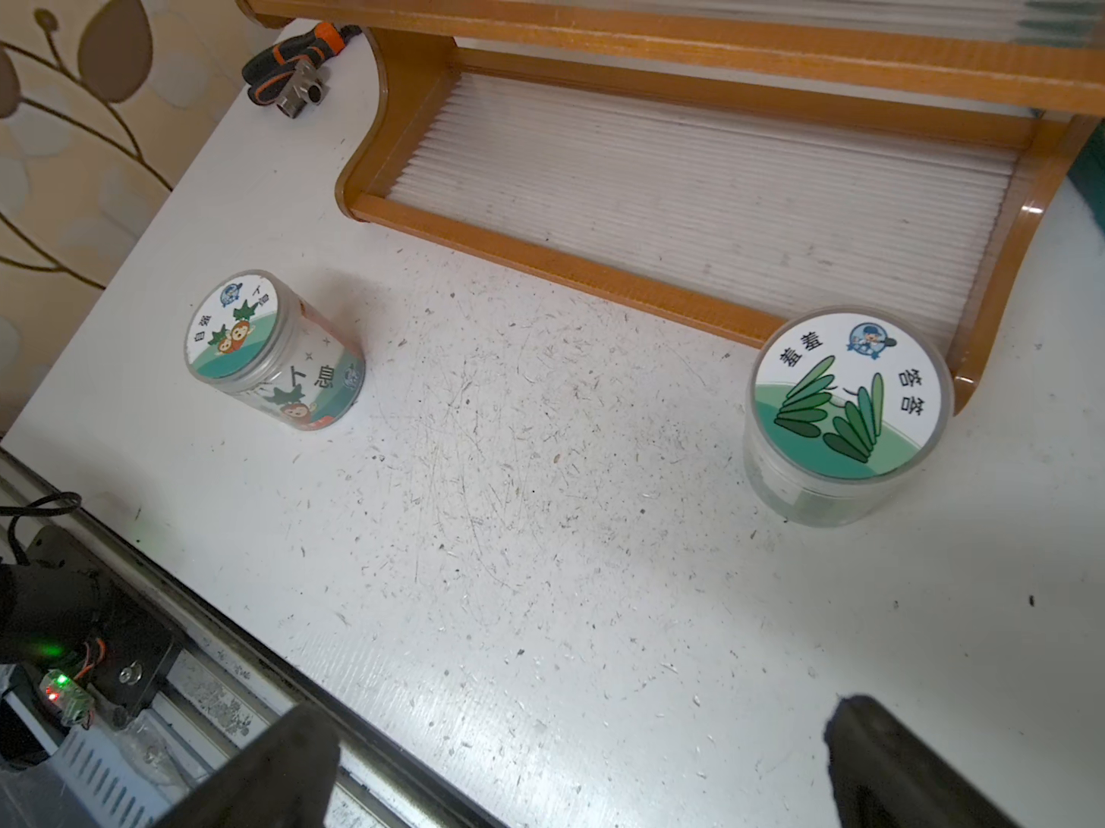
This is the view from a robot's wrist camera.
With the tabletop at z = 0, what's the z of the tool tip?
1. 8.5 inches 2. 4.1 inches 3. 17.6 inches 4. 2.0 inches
1
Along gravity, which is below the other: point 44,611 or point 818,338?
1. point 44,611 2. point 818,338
1
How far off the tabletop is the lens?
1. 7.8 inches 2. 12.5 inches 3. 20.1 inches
2
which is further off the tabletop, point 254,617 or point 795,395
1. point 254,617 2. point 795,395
2
